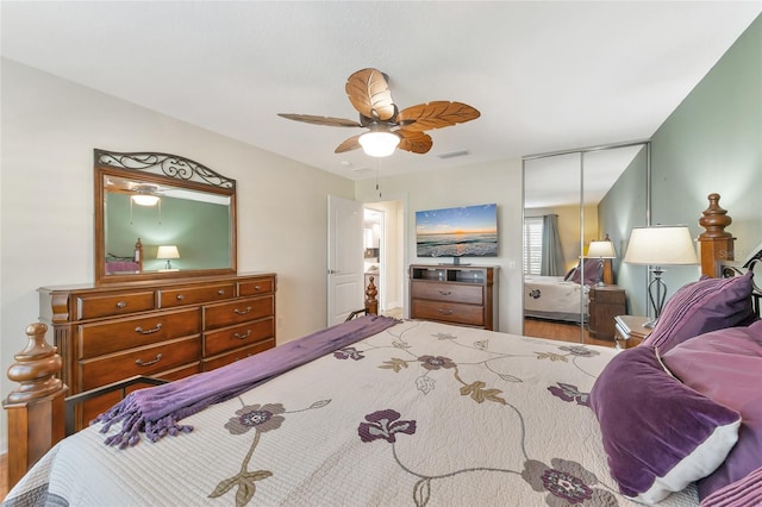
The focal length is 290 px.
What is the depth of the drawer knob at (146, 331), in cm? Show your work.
Opposite edges: (135, 331), (162, 327)
Physical size ≈ 20.8 cm
Apparent size = sqrt((162 - 135)^2 + (331 - 327)^2) = 27 px
Depth = focal length * physical size / apparent size = 290 * 20.8 / 27 = 223.4 cm
